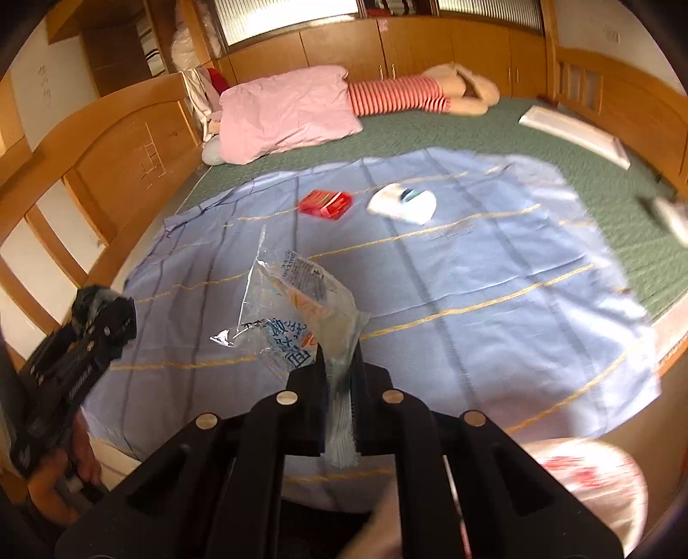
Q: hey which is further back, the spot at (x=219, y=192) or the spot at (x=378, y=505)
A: the spot at (x=219, y=192)
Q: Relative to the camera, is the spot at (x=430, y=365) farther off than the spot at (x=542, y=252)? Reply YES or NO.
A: NO
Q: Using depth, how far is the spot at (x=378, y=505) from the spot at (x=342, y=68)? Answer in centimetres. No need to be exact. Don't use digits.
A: one hundred twenty-seven centimetres
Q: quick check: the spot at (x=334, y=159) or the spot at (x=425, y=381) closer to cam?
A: the spot at (x=425, y=381)
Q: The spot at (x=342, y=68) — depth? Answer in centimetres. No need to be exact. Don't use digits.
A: eighty-four centimetres
